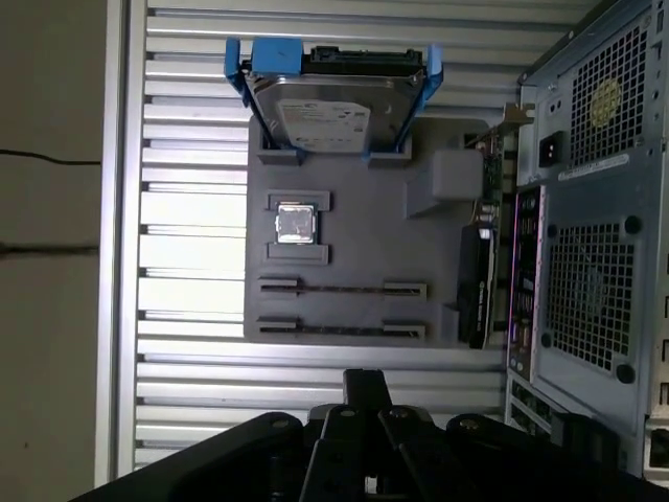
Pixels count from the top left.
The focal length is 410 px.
From the viewpoint of this photo, the gray tray @ 366,251 is 37.0 cm away.
In this image, the depth of the spot at 547,432 is roughly 29.9 cm.
The camera sees the ram @ 343,289 at a depth of 36.8 cm.
